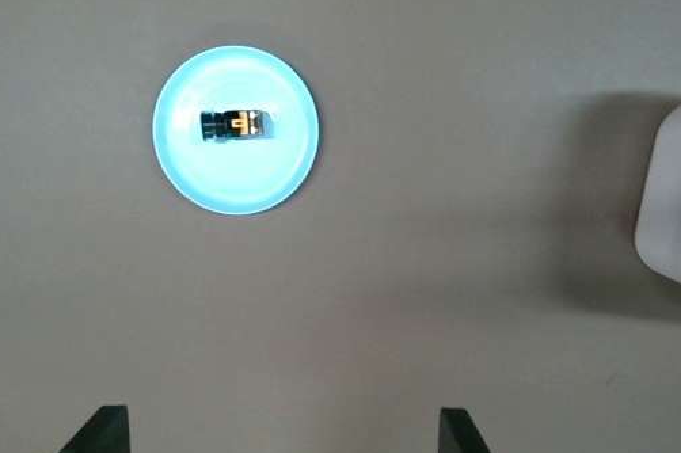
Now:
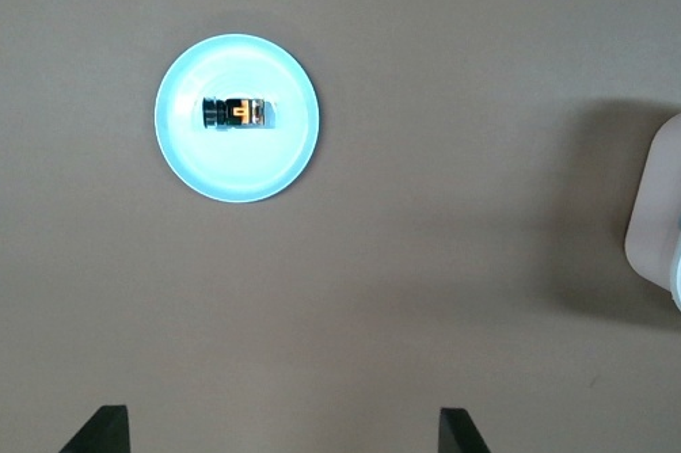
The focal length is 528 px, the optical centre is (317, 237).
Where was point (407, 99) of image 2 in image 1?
[406, 102]
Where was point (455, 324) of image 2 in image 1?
[465, 327]
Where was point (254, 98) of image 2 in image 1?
[252, 109]
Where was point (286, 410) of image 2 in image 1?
[299, 421]
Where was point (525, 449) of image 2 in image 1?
[543, 451]
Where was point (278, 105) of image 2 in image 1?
[277, 115]
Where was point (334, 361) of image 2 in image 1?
[345, 370]
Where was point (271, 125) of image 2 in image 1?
[271, 135]
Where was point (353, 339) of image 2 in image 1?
[363, 347]
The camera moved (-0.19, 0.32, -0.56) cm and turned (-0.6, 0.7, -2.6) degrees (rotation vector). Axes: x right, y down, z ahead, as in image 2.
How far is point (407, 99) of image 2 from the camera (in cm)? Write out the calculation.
Match in image 1: (406, 102)
Lens distortion: small
Corrected for the turn = (406, 102) rotated by (0.6, -0.7, 2.6) degrees = (406, 100)
Parallax in x = 406 − 407 = -1 px, too small to triangulate
Depth ≈ 59.3 cm
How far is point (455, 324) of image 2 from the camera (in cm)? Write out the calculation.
Match in image 1: (465, 327)
Lens distortion: small
Corrected for the turn = (465, 327) rotated by (0.6, -0.7, 2.6) degrees = (454, 327)
Parallax in y = 327 − 324 = 3 px, too small to triangulate
Depth ≈ 63.8 cm
